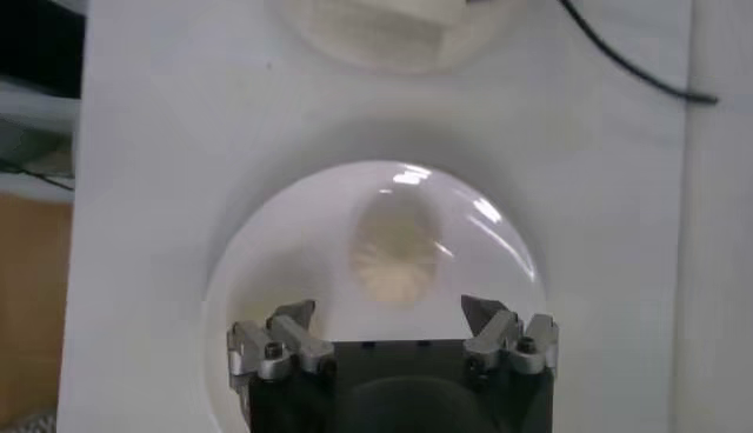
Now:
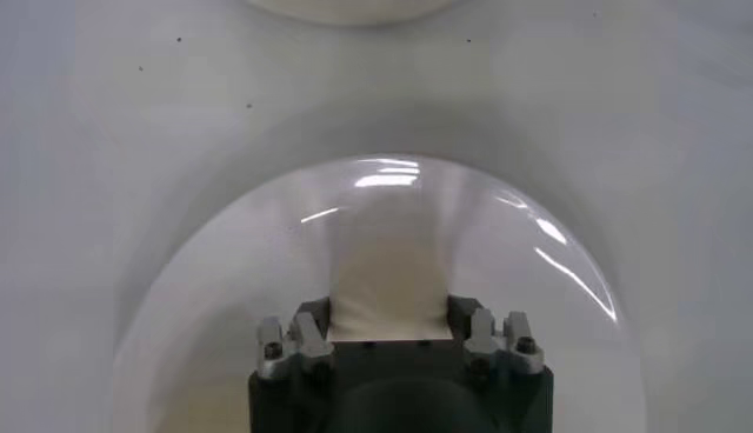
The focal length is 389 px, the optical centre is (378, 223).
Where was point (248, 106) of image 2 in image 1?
[304, 118]
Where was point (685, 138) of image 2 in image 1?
[603, 165]
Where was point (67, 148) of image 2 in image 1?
[180, 137]
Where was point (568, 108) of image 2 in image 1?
[523, 138]
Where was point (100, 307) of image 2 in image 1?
[195, 246]
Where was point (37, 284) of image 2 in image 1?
[155, 227]
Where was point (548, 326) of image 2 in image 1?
[494, 285]
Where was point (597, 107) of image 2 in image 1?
[543, 138]
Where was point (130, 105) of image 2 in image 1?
[223, 111]
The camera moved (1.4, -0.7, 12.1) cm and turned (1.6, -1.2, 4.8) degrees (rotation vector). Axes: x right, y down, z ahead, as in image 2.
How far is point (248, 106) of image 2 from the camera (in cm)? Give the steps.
Same point in image 1: (304, 118)
Lens distortion: small
With the camera's turn undone = (304, 118) rotated by (-1.6, 1.2, -4.8) degrees = (305, 136)
Shift in x = 305 - 248 = 57 px
Pixels from centre = 305 - 378 = -73 px
Depth = (focal length * move right - pixels from centre * move ahead) / shift = (389 * 1.4 - (-73) * 12.1) / 57 = (544.6 - (-883.3)) / 57 = 1427.9 / 57 = 25.1 cm
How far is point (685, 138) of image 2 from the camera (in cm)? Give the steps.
Same point in image 1: (603, 165)
Lens distortion: small
With the camera's turn undone = (603, 165) rotated by (-1.6, 1.2, -4.8) degrees = (608, 156)
Shift in x = 608 - 685 = -77 px
Pixels from centre = 608 - 378 = 230 px
Depth = (focal length * move right - pixels from centre * move ahead) / shift = (389 * 1.4 - 230 * 12.1) / (-77) = (544.6 - 2783) / (-77) = -2238.4 / (-77) = 29.1 cm
